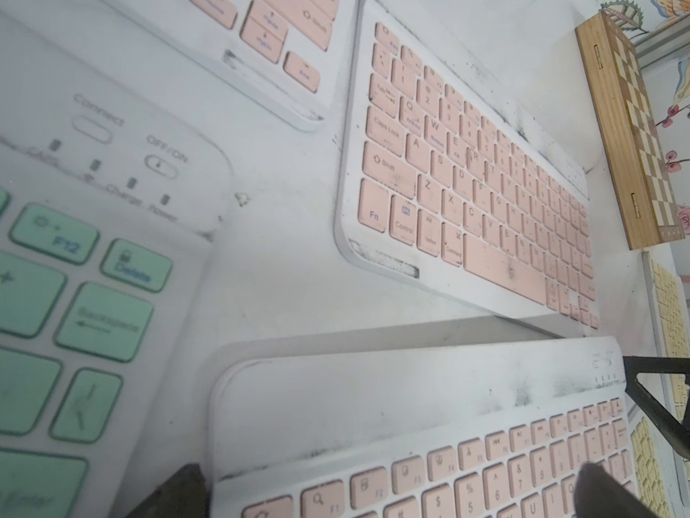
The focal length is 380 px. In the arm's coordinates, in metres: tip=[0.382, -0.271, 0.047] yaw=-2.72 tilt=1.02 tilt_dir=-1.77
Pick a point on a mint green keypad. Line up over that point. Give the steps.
Mint green keypad: pixel (9, 291)
Spot straight below the gripper: (336, 473)
Offset right in the image ≈ -0.079 m
Offset up in the image ≈ 0.040 m
Image right, in the arm's axes = (cos(yaw), sin(yaw)) = (cos(-2.72), sin(-2.72)) = (-0.912, -0.409)
Image up, in the arm's axes = (-sin(yaw), cos(yaw)) = (0.409, -0.912)
Move = offset right * image right + offset up * image up = -0.079 * (-0.912, -0.409) + 0.040 * (0.409, -0.912) = (0.088, -0.004) m
Goal = tip + move = (0.382, -0.271) + (0.088, -0.004) = (0.470, -0.275) m
Distance to move = sqrt(0.088^2 + (-0.004)^2) = 0.088 m
Lined up already (within 0.02 m)? 0.088 >= 0.02, so no
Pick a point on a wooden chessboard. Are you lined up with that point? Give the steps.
Wooden chessboard: pixel (616, 81)
Spot straight below the gripper: (336, 473)
Offset right in the image ≈ 0.318 m
Offset up in the image ≈ 0.316 m
Image right, in the arm's axes = (cos(yaw), sin(yaw)) = (cos(-2.72), sin(-2.72)) = (-0.912, -0.409)
Image up, in the arm's axes = (-sin(yaw), cos(yaw)) = (0.409, -0.912)
Move = offset right * image right + offset up * image up = 0.318 * (-0.912, -0.409) + 0.316 * (0.409, -0.912) = (-0.161, -0.418) m
Goal = tip + move = (0.382, -0.271) + (-0.161, -0.418) = (0.221, -0.689) m
Distance to move = sqrt((-0.161)^2 + (-0.418)^2) = 0.448 m
Lined up (within 0.02 m)? 0.448 >= 0.02, so no
